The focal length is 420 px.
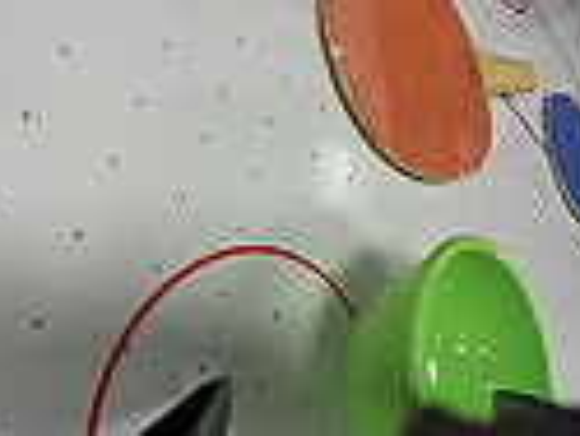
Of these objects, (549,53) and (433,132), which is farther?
(549,53)

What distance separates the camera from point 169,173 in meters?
0.143

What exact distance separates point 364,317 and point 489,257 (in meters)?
0.061

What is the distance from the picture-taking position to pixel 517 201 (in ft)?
1.106

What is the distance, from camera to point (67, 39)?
0.130 meters

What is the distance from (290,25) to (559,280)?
319mm

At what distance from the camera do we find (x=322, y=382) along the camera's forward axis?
169mm

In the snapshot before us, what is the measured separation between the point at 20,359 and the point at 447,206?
0.762 feet

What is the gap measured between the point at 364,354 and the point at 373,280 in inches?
2.40

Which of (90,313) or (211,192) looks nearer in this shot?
(90,313)

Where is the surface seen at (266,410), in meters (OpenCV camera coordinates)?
(-0.008, 0.069, 0.150)

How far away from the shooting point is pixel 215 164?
15.6cm

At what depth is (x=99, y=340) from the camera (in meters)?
0.120

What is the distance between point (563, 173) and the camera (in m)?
0.408

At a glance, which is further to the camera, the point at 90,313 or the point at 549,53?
the point at 549,53

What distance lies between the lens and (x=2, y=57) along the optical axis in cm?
11.7

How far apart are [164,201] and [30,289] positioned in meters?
0.047

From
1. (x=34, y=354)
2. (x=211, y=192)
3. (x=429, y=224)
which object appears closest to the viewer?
(x=34, y=354)

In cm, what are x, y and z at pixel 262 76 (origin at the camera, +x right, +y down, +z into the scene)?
(-1.2, -6.1, 18.1)

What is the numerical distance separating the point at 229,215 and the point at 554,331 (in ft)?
1.007

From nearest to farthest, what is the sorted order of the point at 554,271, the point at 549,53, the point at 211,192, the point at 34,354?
the point at 34,354, the point at 211,192, the point at 554,271, the point at 549,53

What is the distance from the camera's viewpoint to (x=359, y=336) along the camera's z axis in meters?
0.153

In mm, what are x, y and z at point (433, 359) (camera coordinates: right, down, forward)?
(69, 68, 201)
